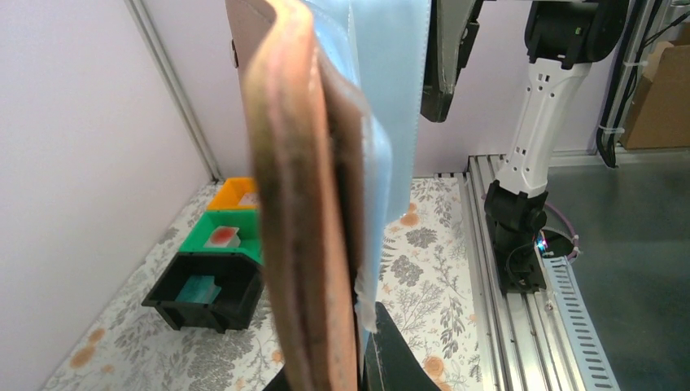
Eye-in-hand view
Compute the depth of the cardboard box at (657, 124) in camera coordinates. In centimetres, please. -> Roughly 75.8cm.
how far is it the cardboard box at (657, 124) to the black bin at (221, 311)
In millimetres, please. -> Around 961mm, point to point.
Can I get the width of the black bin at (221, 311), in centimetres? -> 13.1cm
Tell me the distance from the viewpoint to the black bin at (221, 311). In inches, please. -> It's about 22.2in away.
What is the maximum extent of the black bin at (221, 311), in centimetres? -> 18.8cm or so.
